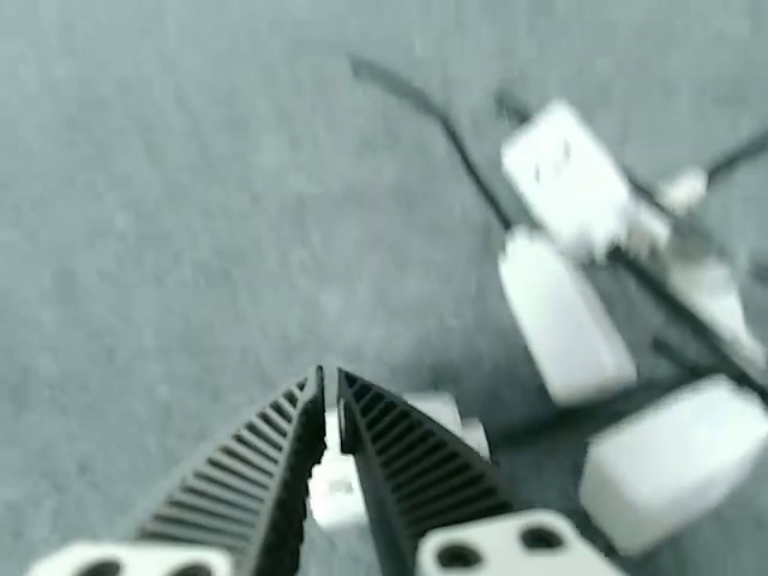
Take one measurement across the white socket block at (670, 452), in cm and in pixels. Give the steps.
Physical size: about 3.2 cm
Edge pixels: (644, 410), (706, 510)
Apparent size = sqrt((706 - 644)^2 + (510 - 410)^2) = 118 px
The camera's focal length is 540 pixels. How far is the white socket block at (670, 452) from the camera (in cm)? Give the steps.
Depth = focal length * physical size / apparent size = 540 * 3.2 / 118 = 14.6 cm
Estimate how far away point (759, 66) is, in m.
0.227
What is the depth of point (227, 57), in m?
0.268
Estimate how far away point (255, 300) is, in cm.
20.9
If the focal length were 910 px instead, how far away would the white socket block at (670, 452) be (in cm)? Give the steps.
Depth = focal length * physical size / apparent size = 910 * 3.2 / 118 = 24.7 cm
